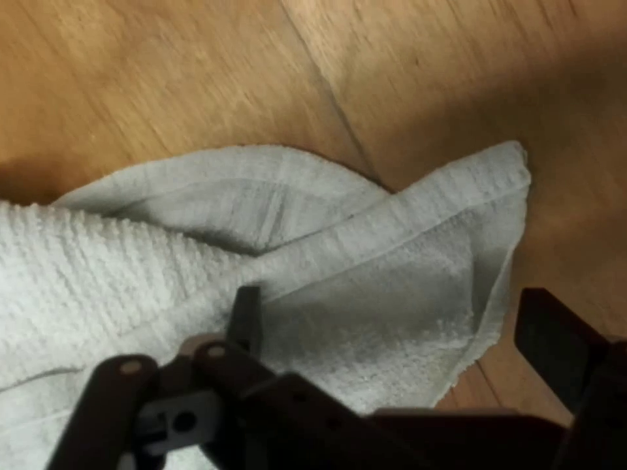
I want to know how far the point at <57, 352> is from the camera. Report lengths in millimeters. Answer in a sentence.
The point at <57, 352> is at a depth of 167 mm.
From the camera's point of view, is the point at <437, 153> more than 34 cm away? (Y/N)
N.
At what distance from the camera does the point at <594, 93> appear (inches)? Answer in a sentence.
The z-distance from the camera to the point at <594, 93> is 6.1 in.
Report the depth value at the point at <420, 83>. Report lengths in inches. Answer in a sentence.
The point at <420, 83> appears at a camera distance of 6.4 in.
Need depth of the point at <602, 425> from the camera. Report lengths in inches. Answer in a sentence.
The distance from the camera to the point at <602, 425> is 3.3 in.
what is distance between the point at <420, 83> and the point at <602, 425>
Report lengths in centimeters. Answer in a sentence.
The segment joining the point at <420, 83> and the point at <602, 425> has a length of 11.5 cm.
